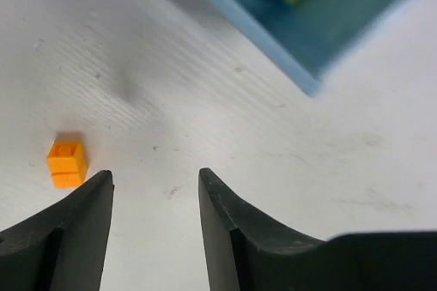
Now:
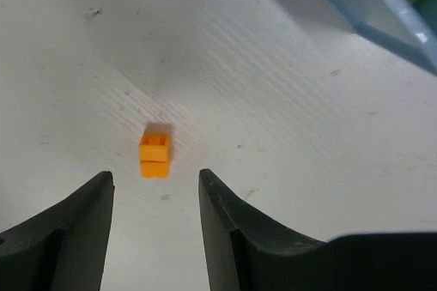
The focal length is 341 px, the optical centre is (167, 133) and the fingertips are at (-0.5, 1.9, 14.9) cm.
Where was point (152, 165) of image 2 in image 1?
[64, 176]
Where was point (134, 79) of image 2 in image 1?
[33, 88]
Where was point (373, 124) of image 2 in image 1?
[282, 116]
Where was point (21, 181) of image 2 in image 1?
out of view
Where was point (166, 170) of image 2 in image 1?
[80, 179]
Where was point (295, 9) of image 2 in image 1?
[189, 6]
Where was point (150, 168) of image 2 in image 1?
[63, 180]
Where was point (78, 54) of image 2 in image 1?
out of view
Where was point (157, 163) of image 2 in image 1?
[68, 174]
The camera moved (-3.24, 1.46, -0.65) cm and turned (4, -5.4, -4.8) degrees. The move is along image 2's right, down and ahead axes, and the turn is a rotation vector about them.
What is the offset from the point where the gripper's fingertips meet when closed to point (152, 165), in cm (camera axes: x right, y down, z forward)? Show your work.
Match in image 1: (64, 176)
Lens distortion: small
Without the rotation = (64, 176) rotated by (-4, 5.4, 4.8) degrees = (93, 192)
Parallax in x = 93 − 152 = -59 px
Pixels from centre = 93 − 167 = -74 px
Depth = (focal length × move right − pixels from centre × move ahead) ÷ parallax = (341 × (-3.24) − (-74) × (-0.65)) ÷ (-59) = (-1104.84 − 48.1) ÷ (-59) = -1152.94 ÷ (-59) = 19.5 cm
Right of the camera = (x − centre x) × depth ÷ focal length = (152 − 167) × 19.5 ÷ 341 = -0.9 cm
Down from the camera = (y − centre y) × depth ÷ focal length = (165 − 133) × 19.5 ÷ 341 = 1.8 cm
From the fingertips = (right, down, depth) − fingertips = (-0.9, 1.8, 19.5) − (-0.5, 1.9, 14.9) = (-0.4, -0.1, 4.6) cm
Between the fingers? no
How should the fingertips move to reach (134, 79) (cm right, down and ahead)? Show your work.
Match in image 1: (33, 88)
Lens distortion: small
Without the rotation = (33, 88) rotated by (-4, 5.4, 4.8) degrees = (73, 104)
Parallax in x = 73 − 134 = -61 px
Pixels from centre = 73 − 167 = -94 px
Depth = (focal length × move right − pixels from centre × move ahead) ÷ parallax = (341 × (-3.24) − (-94) × (-0.65)) ÷ (-61) = (-1104.84 − 61.1) ÷ (-61) = -1165.94 ÷ (-61) = 19.1 cm
Right of the camera = (x − centre x) × depth ÷ focal length = (134 − 167) × 19.1 ÷ 341 = -1.8 cm
Down from the camera = (y − centre y) × depth ÷ focal length = (79 − 133) × 19.1 ÷ 341 = -3.0 cm
From the fingertips = (right, down, depth) − fingertips = (-1.8, -3.0, 19.1) − (-0.5, 1.9, 14.9) = (-1.3, -4.9, 4.2) cm
Between the fingers? no
